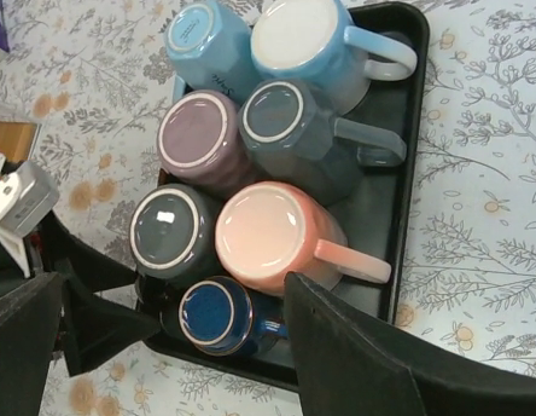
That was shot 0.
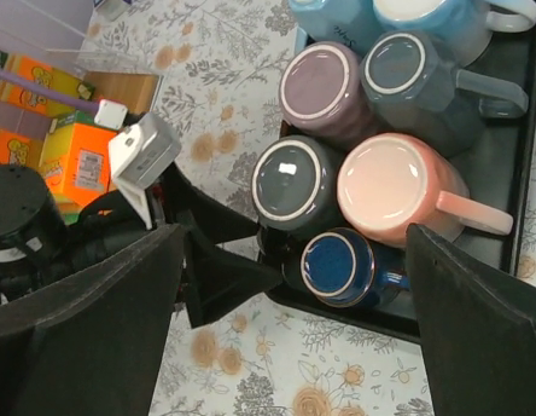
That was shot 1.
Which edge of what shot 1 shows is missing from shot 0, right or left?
left
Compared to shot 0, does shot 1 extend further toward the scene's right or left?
left
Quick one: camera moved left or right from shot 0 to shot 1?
left
